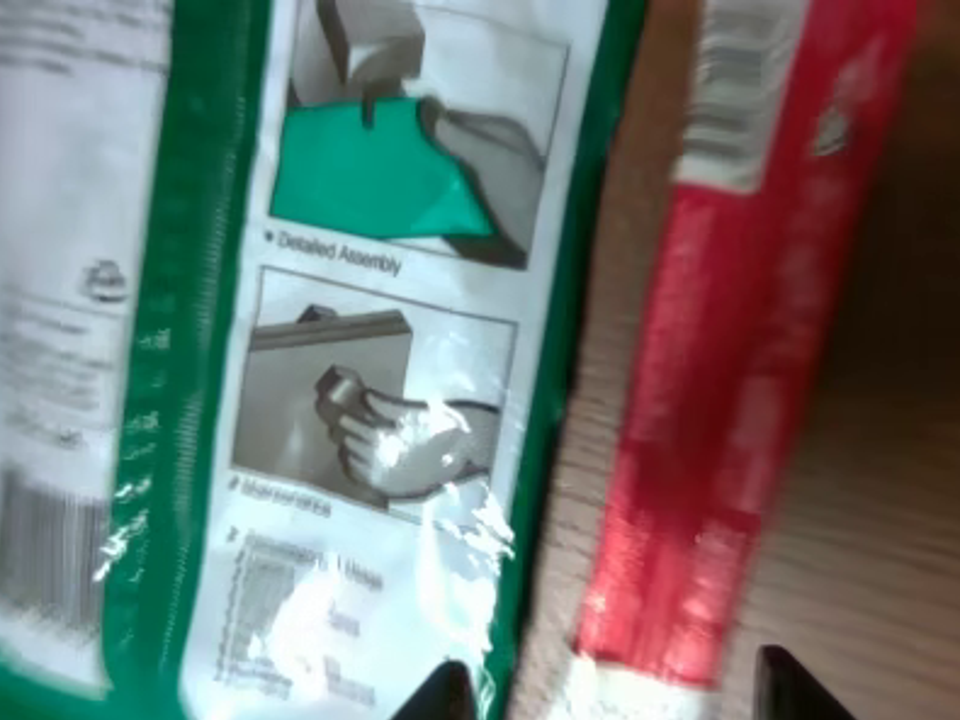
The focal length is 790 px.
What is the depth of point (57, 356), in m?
0.156
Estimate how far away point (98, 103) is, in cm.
14.5
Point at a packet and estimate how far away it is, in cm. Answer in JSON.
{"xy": [795, 76], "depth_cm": 12.8}
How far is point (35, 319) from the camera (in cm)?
15.7
